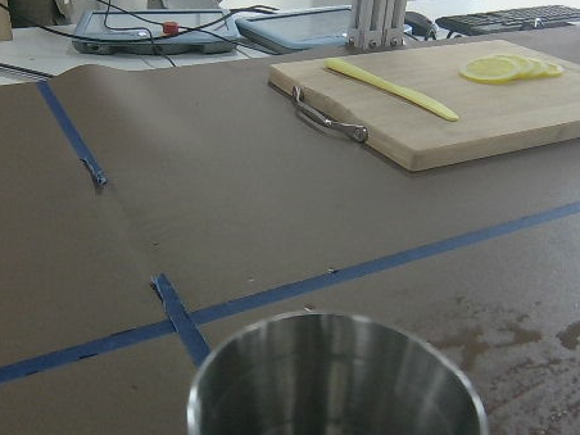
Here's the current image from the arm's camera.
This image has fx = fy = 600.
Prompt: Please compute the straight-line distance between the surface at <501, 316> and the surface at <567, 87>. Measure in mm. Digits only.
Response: 373

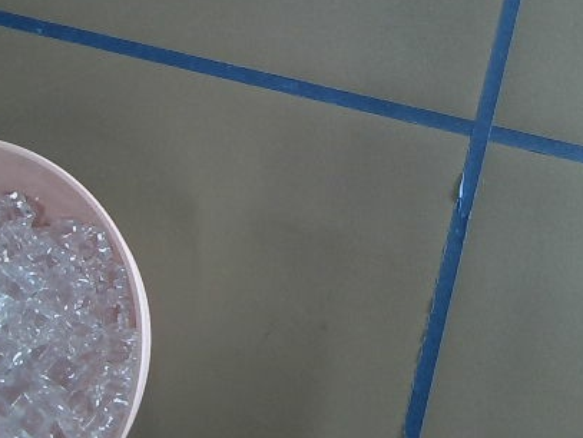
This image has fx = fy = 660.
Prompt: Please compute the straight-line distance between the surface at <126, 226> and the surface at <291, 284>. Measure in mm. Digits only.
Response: 107

